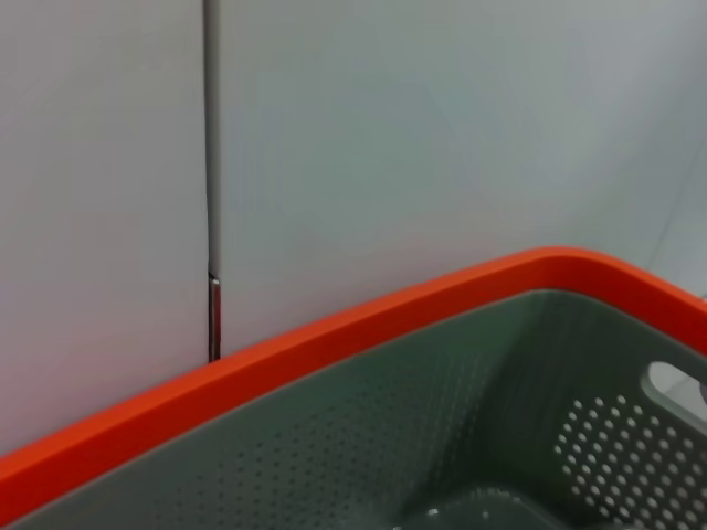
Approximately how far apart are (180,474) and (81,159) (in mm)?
140

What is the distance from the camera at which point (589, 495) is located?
1.380 feet

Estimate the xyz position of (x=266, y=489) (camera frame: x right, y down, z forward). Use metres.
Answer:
(-0.039, 0.108, 0.332)

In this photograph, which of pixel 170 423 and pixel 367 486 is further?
pixel 367 486

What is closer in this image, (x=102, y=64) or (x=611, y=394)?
(x=102, y=64)

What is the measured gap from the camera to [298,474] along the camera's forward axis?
1.121ft

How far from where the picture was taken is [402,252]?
1.133 feet

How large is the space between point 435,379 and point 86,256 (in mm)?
203

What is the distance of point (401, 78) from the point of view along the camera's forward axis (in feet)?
0.919

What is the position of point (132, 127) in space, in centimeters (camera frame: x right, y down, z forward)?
(-7.1, -4.7, 22.4)

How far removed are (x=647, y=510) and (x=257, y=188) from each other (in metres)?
0.302

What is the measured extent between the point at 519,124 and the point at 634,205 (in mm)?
177

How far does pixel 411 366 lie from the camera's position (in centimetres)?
35.0

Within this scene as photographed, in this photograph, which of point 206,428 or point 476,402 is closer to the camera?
point 206,428

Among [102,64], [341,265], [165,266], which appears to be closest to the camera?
[102,64]

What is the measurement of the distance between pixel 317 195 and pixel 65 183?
0.103 meters

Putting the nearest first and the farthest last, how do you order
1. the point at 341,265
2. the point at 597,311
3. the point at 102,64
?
the point at 102,64
the point at 341,265
the point at 597,311

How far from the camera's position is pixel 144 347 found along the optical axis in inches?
11.05

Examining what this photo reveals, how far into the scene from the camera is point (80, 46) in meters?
0.201

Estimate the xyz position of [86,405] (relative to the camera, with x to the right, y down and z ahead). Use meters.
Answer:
(-0.107, 0.056, 0.279)

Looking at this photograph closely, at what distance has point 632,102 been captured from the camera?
39.9 centimetres

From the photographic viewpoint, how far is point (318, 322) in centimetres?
30.3

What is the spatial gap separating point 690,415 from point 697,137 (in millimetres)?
213
